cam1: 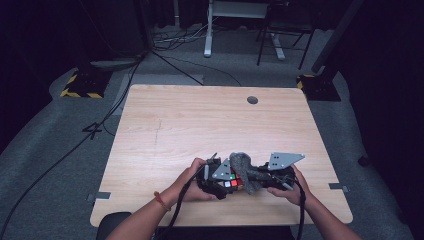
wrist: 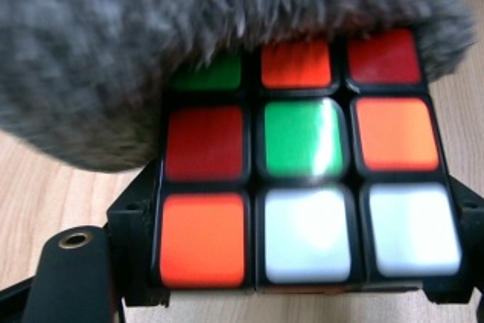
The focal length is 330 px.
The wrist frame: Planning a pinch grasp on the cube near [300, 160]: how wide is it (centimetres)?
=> Approx. 1.7cm.
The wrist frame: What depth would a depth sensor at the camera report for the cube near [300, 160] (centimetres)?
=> Approx. 7.2cm.
